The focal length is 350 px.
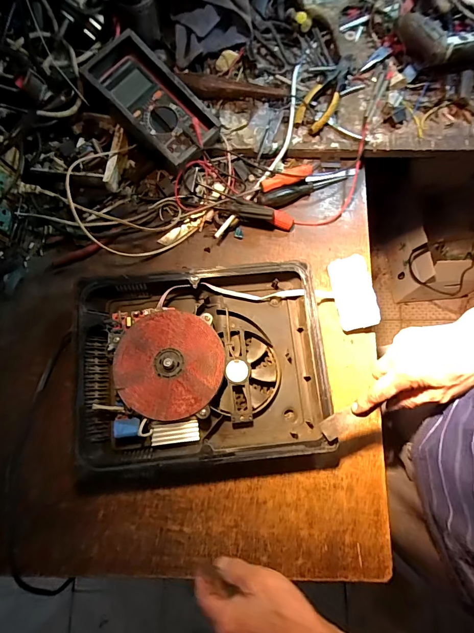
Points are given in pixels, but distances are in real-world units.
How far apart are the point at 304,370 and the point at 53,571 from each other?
40.9cm

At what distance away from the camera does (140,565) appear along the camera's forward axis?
44.6cm

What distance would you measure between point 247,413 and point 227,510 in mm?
131

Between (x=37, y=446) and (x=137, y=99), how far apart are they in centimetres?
52.7

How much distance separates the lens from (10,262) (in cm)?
54.4

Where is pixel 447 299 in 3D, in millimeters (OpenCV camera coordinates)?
(778, -61, 1293)

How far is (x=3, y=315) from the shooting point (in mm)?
525

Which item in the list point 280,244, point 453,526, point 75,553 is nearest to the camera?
point 453,526

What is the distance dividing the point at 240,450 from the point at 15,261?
446 millimetres

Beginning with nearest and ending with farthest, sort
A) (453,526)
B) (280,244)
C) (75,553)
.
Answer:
(453,526), (75,553), (280,244)

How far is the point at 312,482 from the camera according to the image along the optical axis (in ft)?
1.577

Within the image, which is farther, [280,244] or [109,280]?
[280,244]

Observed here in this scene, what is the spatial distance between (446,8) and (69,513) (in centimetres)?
97.0

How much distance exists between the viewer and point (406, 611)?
4.084 ft

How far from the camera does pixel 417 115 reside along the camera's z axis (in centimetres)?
59.1

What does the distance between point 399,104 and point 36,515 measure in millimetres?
810

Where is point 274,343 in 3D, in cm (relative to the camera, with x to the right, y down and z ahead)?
(5.4, 3.9, 50.5)

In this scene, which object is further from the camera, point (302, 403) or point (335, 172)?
point (335, 172)

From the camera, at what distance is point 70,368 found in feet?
1.629

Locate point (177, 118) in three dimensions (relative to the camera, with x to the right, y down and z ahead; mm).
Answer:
(-93, -308, 543)

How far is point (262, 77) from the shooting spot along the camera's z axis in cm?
60.8

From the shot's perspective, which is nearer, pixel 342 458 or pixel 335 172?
pixel 342 458

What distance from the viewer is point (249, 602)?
1.091 feet
